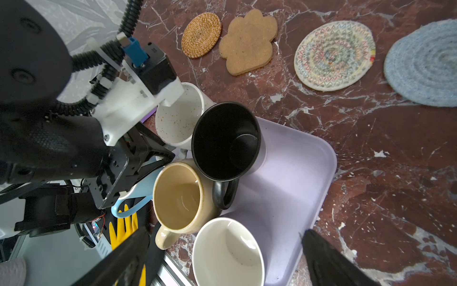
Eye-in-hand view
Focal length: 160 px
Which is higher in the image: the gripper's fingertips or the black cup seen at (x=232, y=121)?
The black cup seen at (x=232, y=121).
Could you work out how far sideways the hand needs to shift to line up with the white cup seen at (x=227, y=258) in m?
Right 0.010 m.
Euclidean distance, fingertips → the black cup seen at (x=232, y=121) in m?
Approx. 0.158 m.
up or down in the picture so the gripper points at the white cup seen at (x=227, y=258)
Down.
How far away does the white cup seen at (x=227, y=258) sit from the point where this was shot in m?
Approx. 0.241 m.
